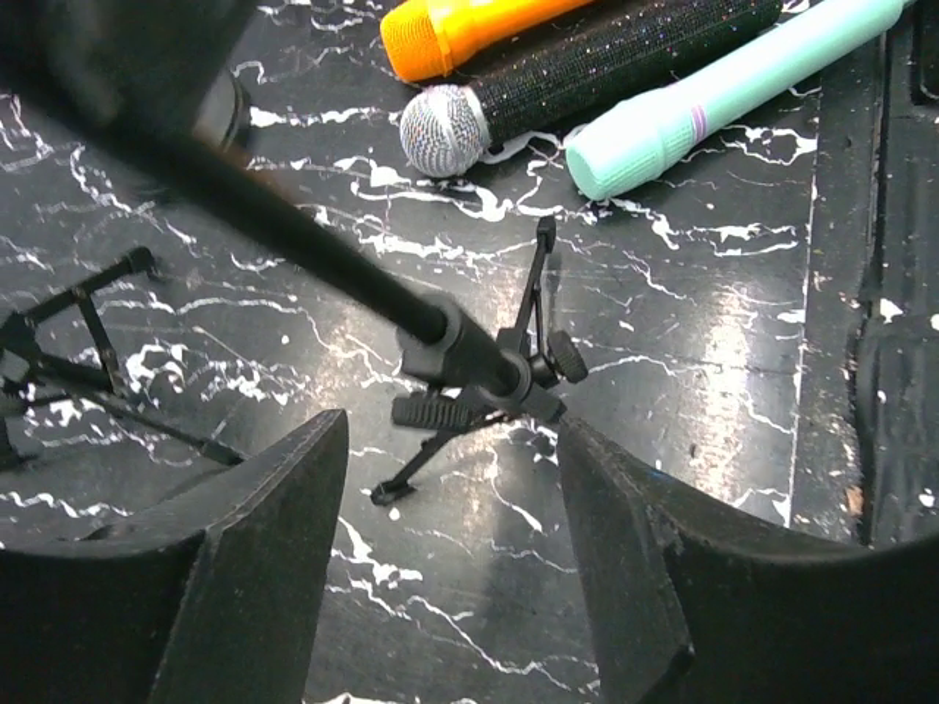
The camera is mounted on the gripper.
1. If the photo is cropped starting at the lower edge, would the orange toy microphone near (429, 35) be removed before the microphone clip near (451, 365)?
no
2. If pixel size alone were used to judge real size, would that method underestimate or overestimate the microphone clip near (451, 365) relative to the orange toy microphone near (429, 35)?
overestimate
3. Should the photographer's focus distance for the microphone clip near (451, 365) be set nearer or farther compared with that for the orange toy microphone near (429, 35)?
nearer
